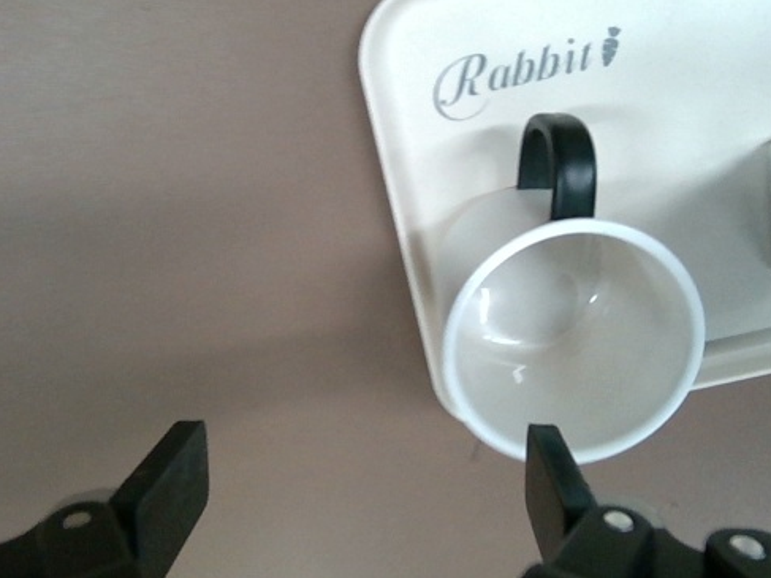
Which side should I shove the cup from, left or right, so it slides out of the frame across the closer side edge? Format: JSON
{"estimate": "left"}
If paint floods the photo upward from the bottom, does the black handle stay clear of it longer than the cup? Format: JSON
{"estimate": "yes"}
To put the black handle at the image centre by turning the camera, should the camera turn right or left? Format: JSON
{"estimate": "right"}
